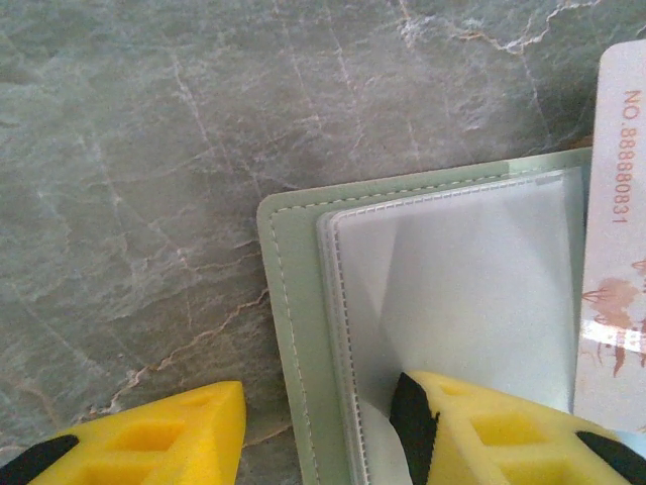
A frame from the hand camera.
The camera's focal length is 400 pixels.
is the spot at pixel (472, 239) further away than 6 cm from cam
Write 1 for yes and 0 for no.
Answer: 1
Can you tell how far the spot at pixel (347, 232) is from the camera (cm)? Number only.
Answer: 8.8
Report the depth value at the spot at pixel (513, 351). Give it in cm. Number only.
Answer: 9.9
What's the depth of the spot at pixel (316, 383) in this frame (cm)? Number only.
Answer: 9.4
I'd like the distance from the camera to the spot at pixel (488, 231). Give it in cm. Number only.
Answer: 9.3
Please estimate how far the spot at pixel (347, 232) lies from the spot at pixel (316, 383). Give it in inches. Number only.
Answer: 1.4
